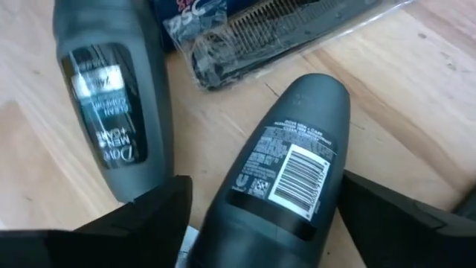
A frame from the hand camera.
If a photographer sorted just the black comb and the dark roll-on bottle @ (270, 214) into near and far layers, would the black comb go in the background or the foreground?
the background
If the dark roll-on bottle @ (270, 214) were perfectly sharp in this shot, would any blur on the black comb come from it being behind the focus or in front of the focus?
behind the focus
